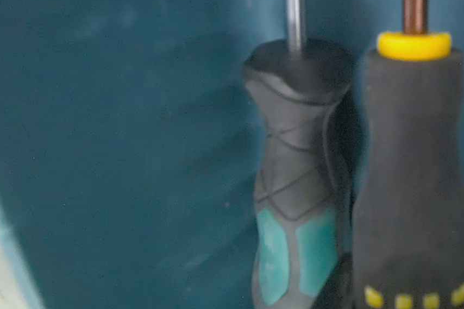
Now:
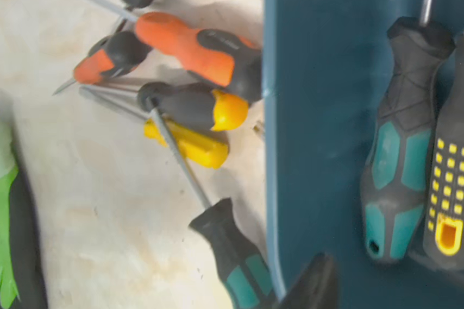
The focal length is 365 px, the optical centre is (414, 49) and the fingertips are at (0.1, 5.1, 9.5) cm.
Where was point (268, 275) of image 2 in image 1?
out of view
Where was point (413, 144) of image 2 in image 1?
[307, 237]
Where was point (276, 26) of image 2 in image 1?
out of view
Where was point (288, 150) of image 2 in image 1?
[84, 303]
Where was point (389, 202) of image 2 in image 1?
out of view
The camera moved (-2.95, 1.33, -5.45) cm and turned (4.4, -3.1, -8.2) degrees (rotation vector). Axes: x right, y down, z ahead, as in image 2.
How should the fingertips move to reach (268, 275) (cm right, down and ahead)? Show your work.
In image 1: out of view, so can't triangulate
Depth ≈ 22.6 cm
Right of the camera ≈ -9.0 cm
Down from the camera ≈ 13.0 cm
Offset = (right, down, depth) − fingertips = (-9.0, 13.0, 22.6) − (0.1, 5.1, 9.5) = (-9.1, 7.9, 13.1) cm
Between the fingers? no
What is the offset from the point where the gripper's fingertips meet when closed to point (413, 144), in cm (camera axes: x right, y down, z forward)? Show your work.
In image 1: (307, 237)
Lens distortion: small
Without the rotation = (307, 237) rotated by (-4.4, 3.1, 8.2) degrees = (296, 254)
Parallax in x = 296 − 413 = -117 px
Pixels from centre = 296 − 414 = -118 px
Depth = (focal length × move right − pixels from centre × move ahead) ÷ parallax = (365 × (-2.95) − (-118) × (-5.45)) ÷ (-117) = (-1076.75 − 643.1) ÷ (-117) = -1719.85 ÷ (-117) = 14.7 cm
Right of the camera ≈ 0.0 cm
Down from the camera ≈ 3.6 cm
Offset = (right, down, depth) − fingertips = (0.0, 3.6, 14.7) − (0.1, 5.1, 9.5) = (-0.1, -1.5, 5.2) cm
Between the fingers? no
